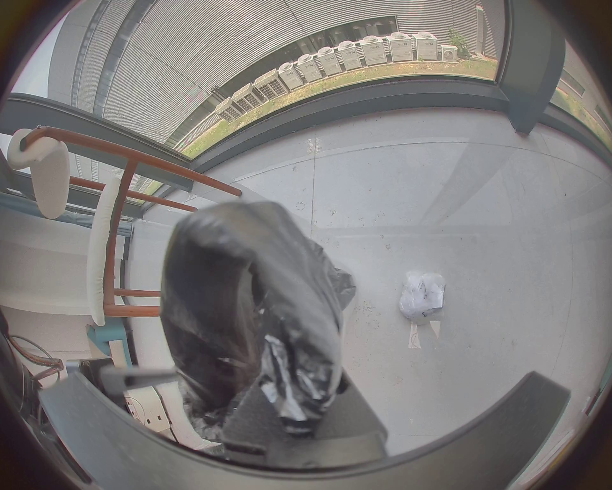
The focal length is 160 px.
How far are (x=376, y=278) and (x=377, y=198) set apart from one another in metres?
0.19

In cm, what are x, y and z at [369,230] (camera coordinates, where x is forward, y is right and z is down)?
(37.2, 15.3, -3.6)

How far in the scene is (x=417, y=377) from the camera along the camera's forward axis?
0.888 ft

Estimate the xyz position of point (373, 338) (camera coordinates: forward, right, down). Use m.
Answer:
(0.336, 0.158, 0.217)

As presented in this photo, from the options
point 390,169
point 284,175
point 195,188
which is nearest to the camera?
point 390,169

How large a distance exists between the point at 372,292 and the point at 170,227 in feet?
4.00

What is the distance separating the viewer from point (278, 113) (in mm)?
486

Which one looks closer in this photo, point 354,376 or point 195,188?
point 354,376

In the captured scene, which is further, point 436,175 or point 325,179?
point 325,179

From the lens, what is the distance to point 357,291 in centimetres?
37.1

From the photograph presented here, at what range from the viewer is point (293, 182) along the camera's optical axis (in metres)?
0.49

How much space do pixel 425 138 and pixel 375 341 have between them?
521mm

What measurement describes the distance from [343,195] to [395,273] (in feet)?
0.76

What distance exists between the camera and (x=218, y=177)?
2.248ft

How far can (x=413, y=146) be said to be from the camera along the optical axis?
1.102 ft

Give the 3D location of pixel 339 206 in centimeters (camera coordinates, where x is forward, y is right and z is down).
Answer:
(41.3, 8.9, -10.0)

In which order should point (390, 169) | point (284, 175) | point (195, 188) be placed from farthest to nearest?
point (195, 188)
point (284, 175)
point (390, 169)

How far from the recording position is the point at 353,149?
41.0 centimetres

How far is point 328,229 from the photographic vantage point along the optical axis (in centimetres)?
42.0

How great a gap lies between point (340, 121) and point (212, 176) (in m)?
0.63

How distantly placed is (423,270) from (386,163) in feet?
0.89

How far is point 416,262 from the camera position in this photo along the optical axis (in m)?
0.32
